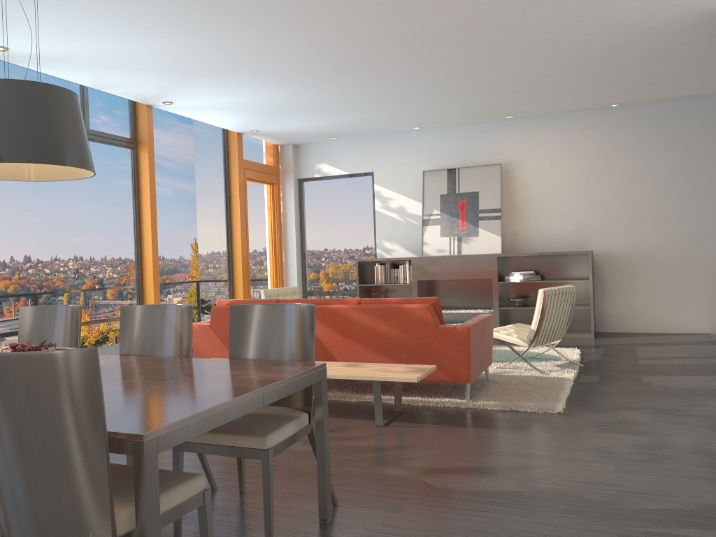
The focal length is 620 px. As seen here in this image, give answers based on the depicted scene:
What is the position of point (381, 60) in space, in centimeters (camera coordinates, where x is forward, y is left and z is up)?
(620, -23, 203)

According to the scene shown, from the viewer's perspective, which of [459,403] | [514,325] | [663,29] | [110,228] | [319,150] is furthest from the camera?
[319,150]

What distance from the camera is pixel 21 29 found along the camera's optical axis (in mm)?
5056

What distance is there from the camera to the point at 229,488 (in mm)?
3238

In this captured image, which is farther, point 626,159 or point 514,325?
point 626,159

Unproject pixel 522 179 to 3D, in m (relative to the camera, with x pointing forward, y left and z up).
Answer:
(9.17, -2.44, 1.24)

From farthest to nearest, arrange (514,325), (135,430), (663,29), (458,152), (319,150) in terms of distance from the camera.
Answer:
(319,150) > (458,152) > (514,325) > (663,29) > (135,430)

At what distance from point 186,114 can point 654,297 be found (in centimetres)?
678

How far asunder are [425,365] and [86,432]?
325 cm

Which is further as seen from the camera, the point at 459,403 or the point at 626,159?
the point at 626,159

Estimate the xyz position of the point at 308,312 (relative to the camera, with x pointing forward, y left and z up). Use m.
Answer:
(2.97, 0.24, -0.24)

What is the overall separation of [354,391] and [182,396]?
3.23 meters

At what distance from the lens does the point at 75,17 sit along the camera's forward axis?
16.0 ft

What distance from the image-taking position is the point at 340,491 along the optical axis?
3132 millimetres

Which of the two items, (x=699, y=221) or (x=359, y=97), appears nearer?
(x=359, y=97)

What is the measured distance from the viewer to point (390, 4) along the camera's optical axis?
4840mm

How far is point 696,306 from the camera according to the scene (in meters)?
8.33

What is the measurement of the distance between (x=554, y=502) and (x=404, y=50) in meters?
4.40

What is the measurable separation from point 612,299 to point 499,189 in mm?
2226

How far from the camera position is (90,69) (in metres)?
6.15

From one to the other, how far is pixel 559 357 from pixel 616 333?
8.09 ft

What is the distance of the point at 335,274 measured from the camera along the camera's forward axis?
34.3ft

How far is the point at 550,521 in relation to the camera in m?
2.70
